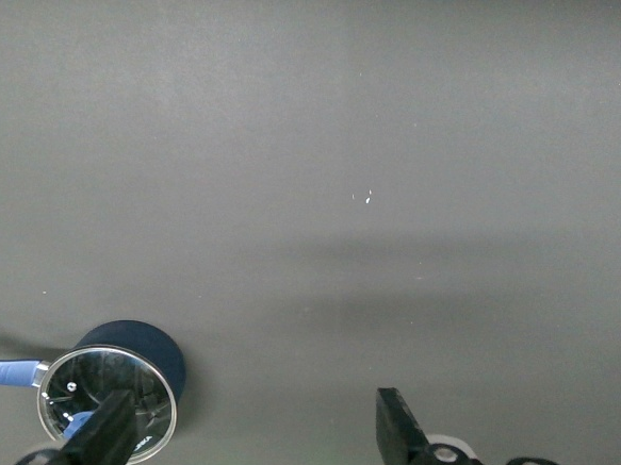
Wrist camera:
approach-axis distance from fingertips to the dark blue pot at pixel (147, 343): 37 centimeters
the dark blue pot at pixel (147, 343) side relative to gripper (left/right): left
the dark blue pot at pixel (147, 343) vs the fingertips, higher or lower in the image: higher
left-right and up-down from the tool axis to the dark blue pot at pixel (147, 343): 17 centimeters left / 8 centimeters down
